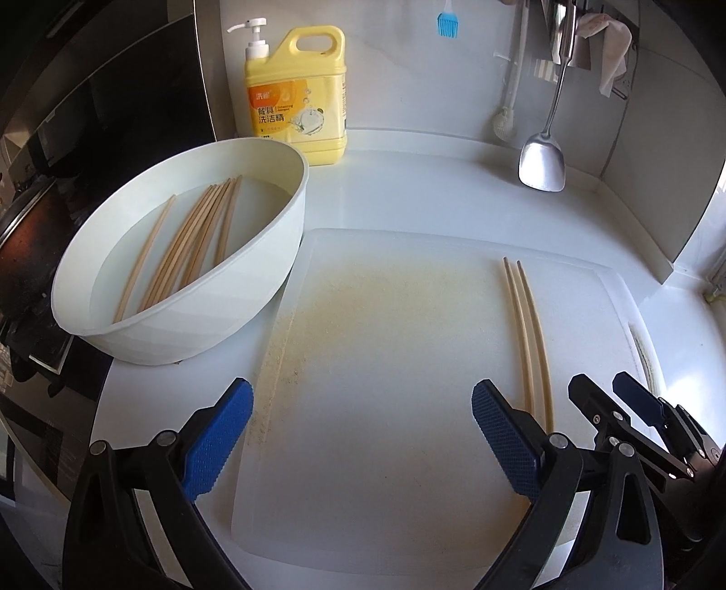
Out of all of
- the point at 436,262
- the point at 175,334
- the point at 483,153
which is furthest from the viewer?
the point at 483,153

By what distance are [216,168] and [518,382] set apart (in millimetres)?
406

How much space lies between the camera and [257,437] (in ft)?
0.485

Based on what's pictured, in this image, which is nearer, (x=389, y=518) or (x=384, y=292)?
(x=389, y=518)

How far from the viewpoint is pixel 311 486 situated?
131 mm

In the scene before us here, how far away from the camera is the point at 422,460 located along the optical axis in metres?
0.141

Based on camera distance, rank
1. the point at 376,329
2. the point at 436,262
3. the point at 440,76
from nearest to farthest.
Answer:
the point at 376,329, the point at 436,262, the point at 440,76

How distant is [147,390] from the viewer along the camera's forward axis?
0.546ft

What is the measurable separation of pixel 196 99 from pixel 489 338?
0.479 metres

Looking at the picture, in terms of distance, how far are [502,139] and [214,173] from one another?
0.458m

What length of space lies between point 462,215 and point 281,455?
0.300m

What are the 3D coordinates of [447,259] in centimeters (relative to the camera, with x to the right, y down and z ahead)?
(7.6, -3.9, 24.0)

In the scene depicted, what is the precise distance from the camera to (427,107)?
0.365 metres

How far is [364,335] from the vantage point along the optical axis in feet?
0.632

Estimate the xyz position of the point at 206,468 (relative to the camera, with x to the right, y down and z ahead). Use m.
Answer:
(-0.047, 0.049, 0.062)

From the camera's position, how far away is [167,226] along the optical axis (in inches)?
10.22

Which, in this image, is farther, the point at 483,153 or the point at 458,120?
the point at 483,153

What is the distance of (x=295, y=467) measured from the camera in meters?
0.138

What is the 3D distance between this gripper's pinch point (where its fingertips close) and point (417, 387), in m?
0.055

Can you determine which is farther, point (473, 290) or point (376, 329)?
point (473, 290)

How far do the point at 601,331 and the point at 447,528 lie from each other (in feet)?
0.729

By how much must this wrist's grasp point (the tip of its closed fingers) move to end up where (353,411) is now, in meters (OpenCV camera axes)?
(-0.006, 0.031, 0.030)

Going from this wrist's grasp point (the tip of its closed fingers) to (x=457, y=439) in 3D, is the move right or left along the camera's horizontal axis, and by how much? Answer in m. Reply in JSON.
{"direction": "right", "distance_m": 0.057}

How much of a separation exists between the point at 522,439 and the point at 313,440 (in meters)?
0.120

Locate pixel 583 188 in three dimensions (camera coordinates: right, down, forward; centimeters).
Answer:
(46.8, -24.5, 41.3)

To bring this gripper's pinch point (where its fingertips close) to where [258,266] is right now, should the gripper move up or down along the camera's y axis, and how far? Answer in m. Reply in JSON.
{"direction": "up", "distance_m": 0.059}

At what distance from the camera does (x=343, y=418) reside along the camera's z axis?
0.157m
